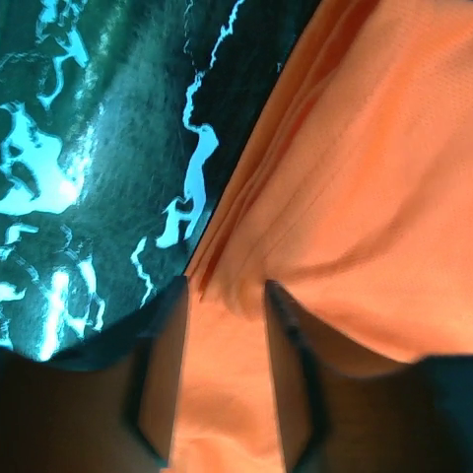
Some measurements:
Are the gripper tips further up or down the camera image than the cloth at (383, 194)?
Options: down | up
down
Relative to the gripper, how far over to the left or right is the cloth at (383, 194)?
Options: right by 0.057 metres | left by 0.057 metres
right by 0.057 metres
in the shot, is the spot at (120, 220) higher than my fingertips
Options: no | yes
yes
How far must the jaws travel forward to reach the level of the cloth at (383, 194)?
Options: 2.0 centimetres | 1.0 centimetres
2.0 centimetres
